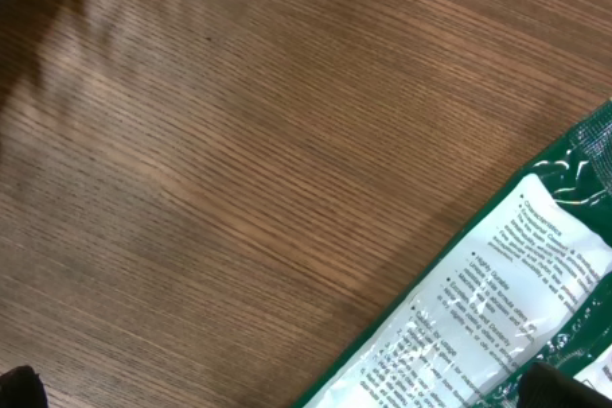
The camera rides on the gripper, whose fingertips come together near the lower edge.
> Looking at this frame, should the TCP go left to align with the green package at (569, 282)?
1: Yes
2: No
2
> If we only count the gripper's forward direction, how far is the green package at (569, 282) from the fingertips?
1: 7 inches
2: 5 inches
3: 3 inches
3
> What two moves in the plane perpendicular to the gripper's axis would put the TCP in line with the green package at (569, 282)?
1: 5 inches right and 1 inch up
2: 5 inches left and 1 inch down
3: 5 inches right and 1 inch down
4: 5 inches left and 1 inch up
3
